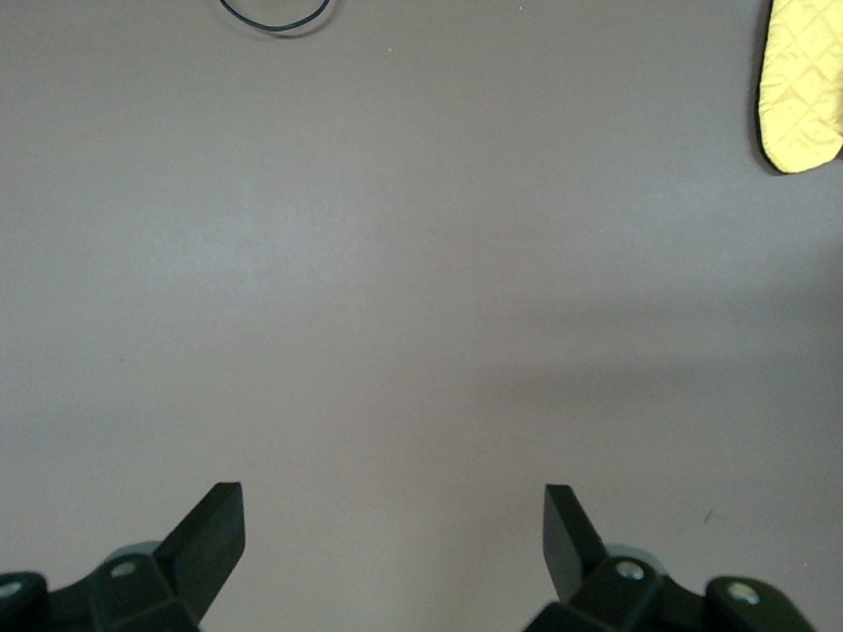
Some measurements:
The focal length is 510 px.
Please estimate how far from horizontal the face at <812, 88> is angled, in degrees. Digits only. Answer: 6
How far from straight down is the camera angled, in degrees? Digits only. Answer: 5
